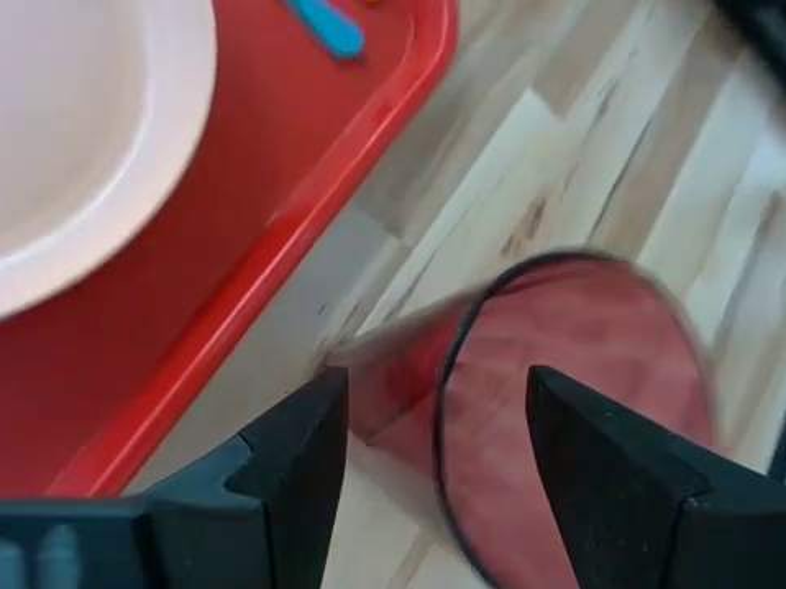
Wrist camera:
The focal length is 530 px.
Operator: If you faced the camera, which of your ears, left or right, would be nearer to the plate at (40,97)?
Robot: Right.
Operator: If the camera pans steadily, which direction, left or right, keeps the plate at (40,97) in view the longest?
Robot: Left.
